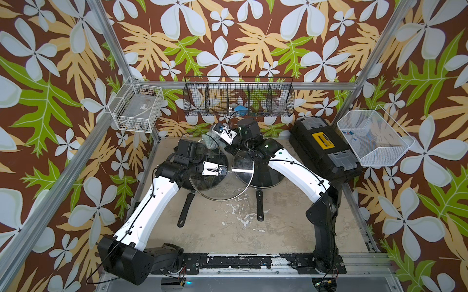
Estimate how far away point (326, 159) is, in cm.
90.8
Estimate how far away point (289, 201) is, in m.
0.943
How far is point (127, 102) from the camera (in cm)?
87.7
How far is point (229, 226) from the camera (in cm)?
86.3
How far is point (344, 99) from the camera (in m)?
1.041
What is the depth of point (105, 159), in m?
0.764
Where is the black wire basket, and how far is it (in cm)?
(222, 95), 101.2 cm
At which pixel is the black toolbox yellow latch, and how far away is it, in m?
(321, 146), 0.950 m
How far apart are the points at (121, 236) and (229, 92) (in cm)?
82.4
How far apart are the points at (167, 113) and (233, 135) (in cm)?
62.7
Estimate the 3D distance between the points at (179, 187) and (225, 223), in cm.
43.2
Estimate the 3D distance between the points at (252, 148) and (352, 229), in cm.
67.4
